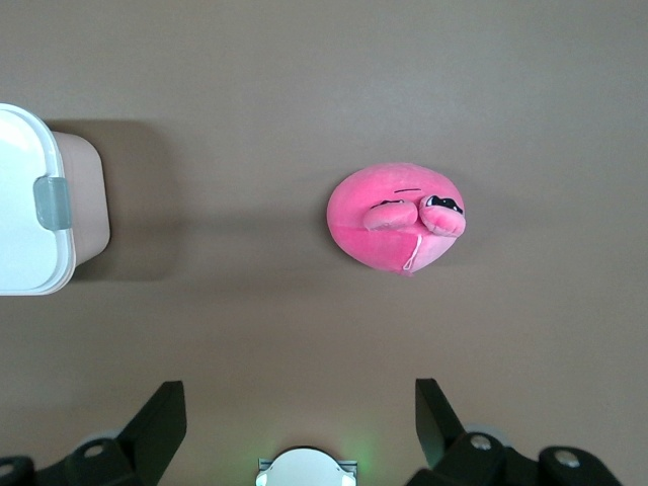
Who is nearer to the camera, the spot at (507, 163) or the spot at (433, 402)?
The spot at (433, 402)
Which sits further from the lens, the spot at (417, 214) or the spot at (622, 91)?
The spot at (622, 91)
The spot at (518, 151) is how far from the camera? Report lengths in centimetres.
59.1 cm
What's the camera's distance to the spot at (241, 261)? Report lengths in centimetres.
65.1 cm
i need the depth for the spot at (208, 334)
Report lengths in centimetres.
68.4 cm
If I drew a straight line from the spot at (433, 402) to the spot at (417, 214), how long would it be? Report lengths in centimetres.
34.5 cm
